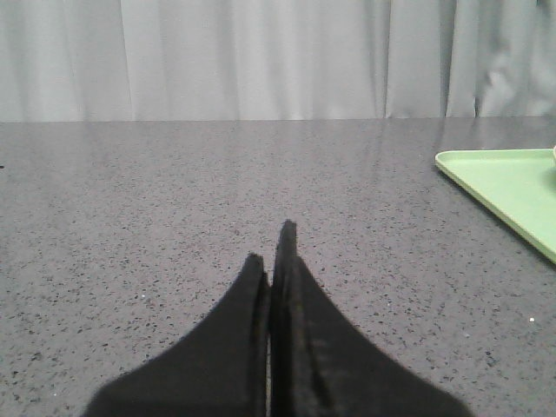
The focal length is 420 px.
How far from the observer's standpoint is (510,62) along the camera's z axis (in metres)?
0.74

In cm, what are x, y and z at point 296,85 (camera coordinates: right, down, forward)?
(3.1, -17.8, 73.3)

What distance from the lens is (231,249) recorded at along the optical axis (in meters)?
0.33

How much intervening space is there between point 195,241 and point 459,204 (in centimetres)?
24.7

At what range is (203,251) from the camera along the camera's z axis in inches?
12.72

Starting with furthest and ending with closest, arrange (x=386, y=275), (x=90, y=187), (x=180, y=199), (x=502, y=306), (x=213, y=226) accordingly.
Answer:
(x=90, y=187) > (x=180, y=199) > (x=213, y=226) > (x=386, y=275) > (x=502, y=306)

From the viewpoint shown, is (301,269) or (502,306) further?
(502,306)

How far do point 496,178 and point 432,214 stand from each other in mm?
129

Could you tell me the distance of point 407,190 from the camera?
437 mm

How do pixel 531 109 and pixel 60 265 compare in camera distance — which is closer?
pixel 60 265

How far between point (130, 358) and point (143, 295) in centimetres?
5.5

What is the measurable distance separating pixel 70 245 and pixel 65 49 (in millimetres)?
489

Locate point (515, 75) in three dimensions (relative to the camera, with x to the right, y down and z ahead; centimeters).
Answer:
(40.9, -19.7, 74.3)

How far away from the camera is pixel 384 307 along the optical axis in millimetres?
260

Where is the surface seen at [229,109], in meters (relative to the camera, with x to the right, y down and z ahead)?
(-0.086, -0.139, 0.745)

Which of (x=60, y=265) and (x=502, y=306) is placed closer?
(x=502, y=306)

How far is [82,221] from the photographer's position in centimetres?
37.4

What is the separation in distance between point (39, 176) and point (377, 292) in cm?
40.0

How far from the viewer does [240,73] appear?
72.2cm

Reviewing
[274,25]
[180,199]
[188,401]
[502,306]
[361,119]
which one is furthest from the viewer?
[361,119]

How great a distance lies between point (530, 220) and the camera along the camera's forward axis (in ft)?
1.21

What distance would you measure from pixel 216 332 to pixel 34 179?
477 millimetres

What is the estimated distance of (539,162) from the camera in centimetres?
50.9
